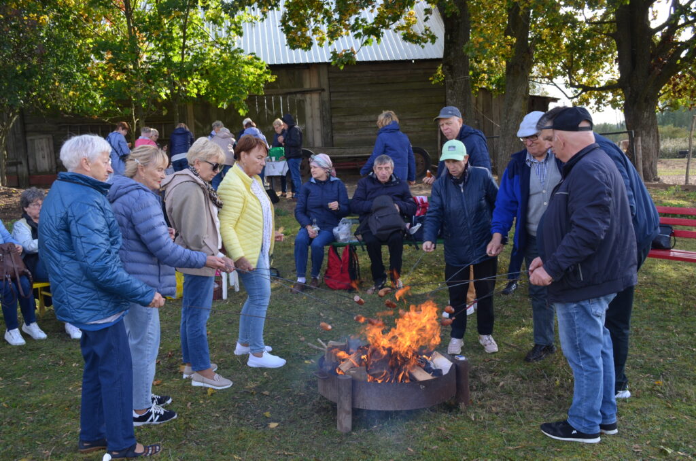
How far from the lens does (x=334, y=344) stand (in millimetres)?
4562

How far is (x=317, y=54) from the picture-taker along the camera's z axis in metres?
19.1

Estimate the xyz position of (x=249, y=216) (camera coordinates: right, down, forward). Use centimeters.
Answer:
(-81, -12, 486)

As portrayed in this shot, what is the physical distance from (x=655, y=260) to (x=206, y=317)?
6.81m

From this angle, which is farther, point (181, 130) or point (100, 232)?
point (181, 130)

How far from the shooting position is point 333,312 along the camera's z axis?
22.6ft

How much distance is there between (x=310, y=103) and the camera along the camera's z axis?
1945 cm

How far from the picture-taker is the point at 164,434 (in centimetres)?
402

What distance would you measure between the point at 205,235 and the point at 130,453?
159 cm

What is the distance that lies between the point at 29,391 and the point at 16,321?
1.46 metres

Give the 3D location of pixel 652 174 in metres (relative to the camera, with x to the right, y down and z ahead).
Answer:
(8.34, -1.54, 16.08)

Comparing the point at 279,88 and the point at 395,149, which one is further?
the point at 279,88

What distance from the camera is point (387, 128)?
8766 mm

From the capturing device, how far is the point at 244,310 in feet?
16.7

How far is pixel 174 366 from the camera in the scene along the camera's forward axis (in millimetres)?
5262

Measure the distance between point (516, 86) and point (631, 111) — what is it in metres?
6.34

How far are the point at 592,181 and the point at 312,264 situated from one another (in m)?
4.88

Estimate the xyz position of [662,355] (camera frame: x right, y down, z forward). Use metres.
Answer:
(2.75, 1.10, 5.13)

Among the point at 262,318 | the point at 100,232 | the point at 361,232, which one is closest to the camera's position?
the point at 100,232

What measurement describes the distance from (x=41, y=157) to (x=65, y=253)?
18794mm

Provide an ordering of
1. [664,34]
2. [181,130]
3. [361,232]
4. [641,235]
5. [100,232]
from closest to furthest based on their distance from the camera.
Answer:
[100,232] < [641,235] < [361,232] < [181,130] < [664,34]

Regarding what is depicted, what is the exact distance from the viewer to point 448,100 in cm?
1256

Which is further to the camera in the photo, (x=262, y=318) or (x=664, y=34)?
(x=664, y=34)
